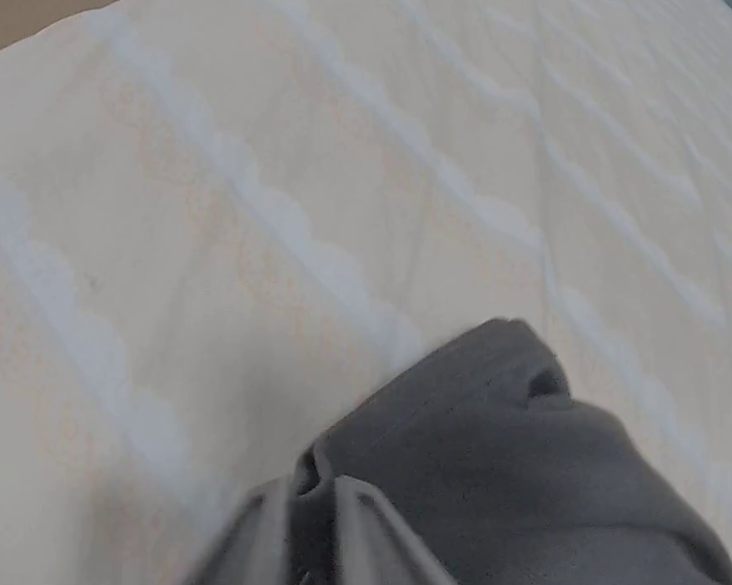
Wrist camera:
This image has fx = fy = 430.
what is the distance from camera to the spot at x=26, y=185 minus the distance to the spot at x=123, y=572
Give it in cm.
around 2.5 cm
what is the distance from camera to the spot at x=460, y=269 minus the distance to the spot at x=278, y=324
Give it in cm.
around 3.2 cm
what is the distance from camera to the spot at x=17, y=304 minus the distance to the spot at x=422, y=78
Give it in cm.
around -9.8 cm
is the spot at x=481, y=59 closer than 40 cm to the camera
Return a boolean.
true
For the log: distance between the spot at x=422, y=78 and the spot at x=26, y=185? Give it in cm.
around 18.0 cm
